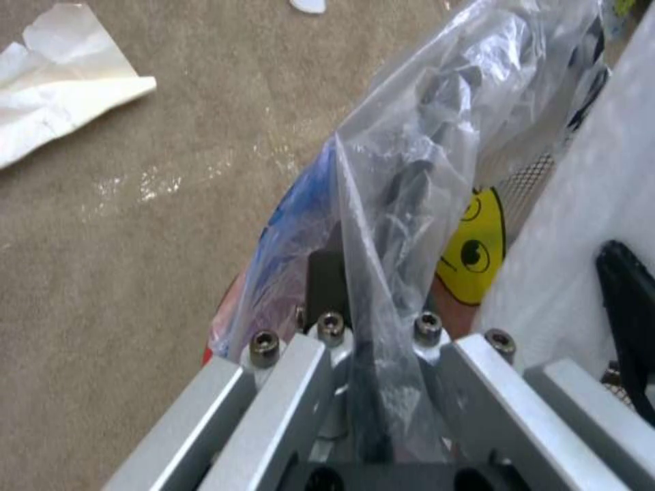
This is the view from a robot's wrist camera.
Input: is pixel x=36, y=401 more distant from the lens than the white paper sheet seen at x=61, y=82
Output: no
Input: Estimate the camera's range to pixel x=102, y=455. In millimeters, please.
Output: It's 361 mm away.
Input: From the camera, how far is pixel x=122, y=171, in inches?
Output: Its depth is about 18 in.
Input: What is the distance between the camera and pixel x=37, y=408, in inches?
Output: The camera is 14 in from pixel x=37, y=408.
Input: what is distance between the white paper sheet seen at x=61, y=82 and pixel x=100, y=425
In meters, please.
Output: Estimated: 0.33 m.
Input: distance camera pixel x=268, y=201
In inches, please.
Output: That's 21 in.
